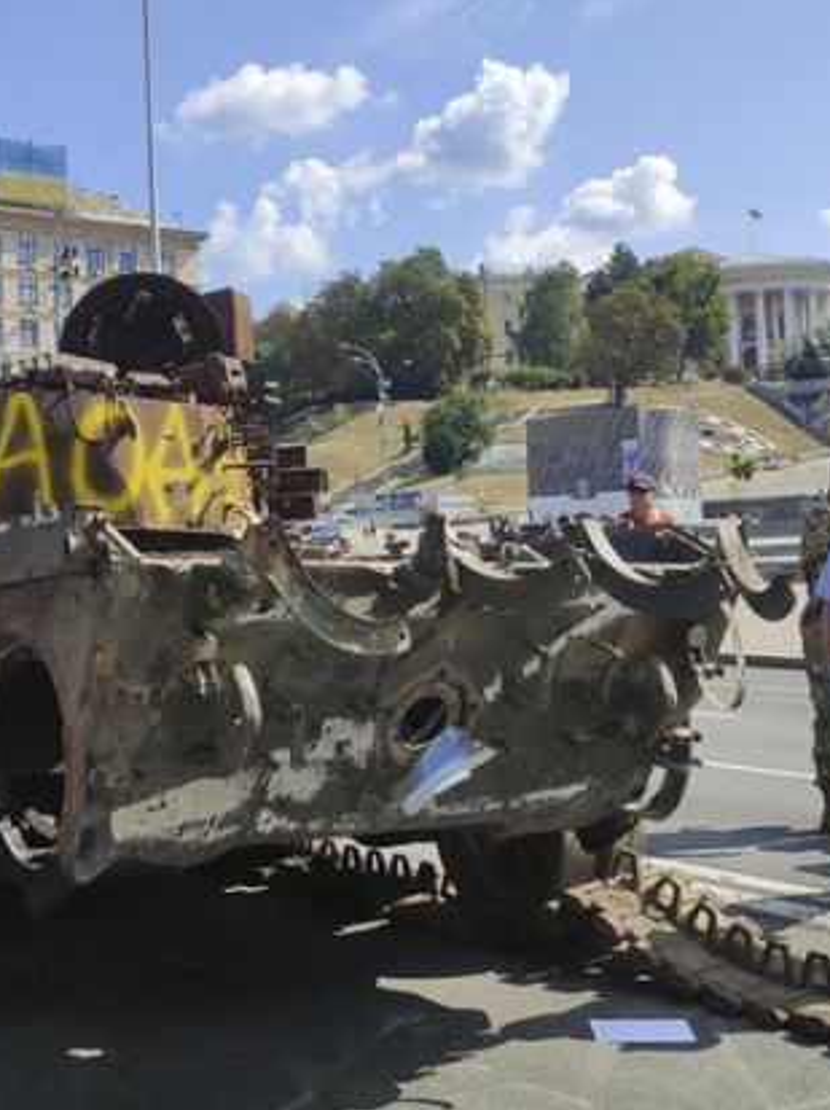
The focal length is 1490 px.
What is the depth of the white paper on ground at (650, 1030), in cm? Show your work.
Edge pixels: (590, 1031), (695, 1032)
Actual size ≈ 34.2 cm
Apparent size = √((695 − 590)² + (1032 − 1031)²) = 105 px
Distance from the camera = focal length × actual size ÷ apparent size = 1490 × 34.2 ÷ 105 = 485.3 cm
